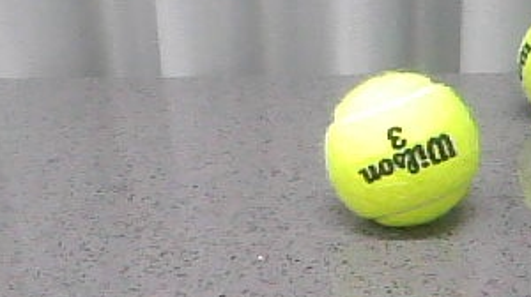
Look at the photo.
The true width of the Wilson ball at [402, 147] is 7.0 cm.
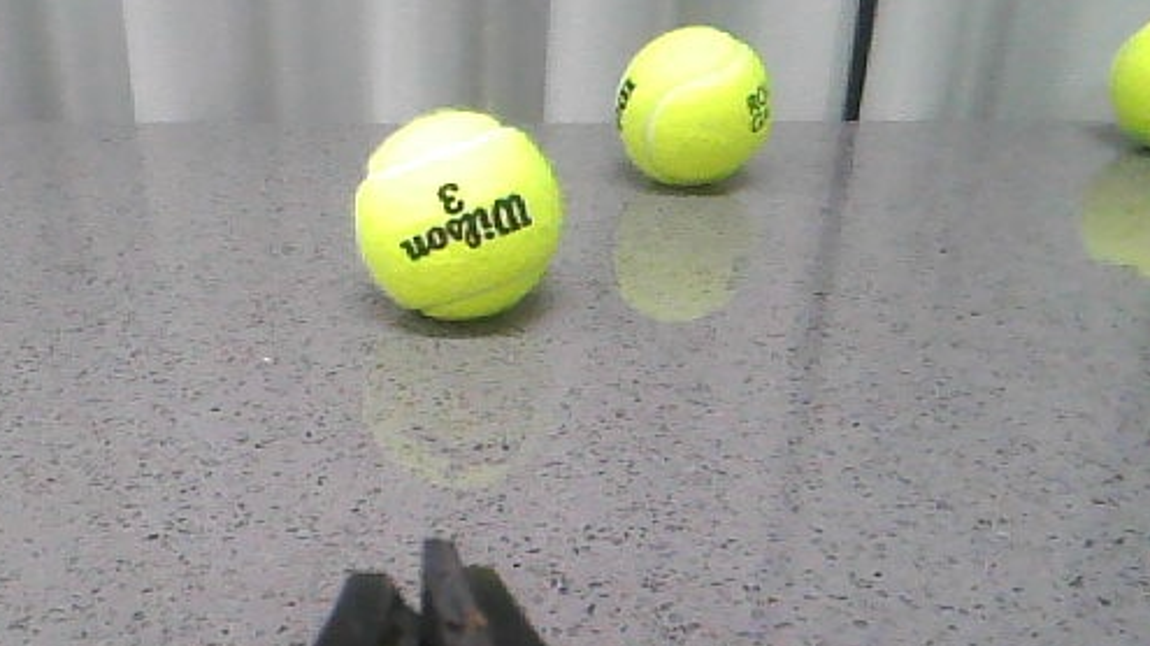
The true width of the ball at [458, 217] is 7.0 cm.
